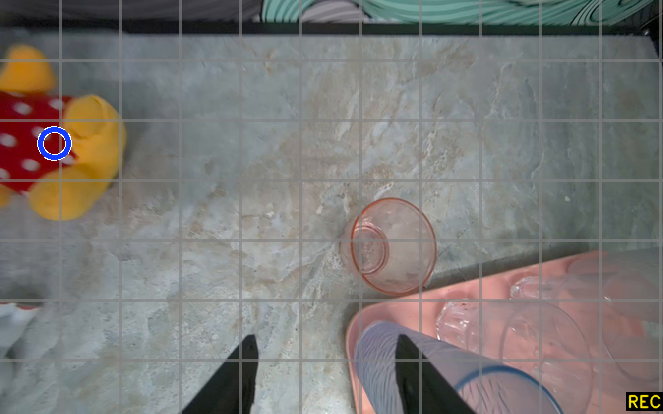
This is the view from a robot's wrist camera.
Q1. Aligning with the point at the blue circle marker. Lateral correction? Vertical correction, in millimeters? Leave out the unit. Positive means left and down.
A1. (208, -52)

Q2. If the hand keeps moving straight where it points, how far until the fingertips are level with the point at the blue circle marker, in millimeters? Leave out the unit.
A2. 124

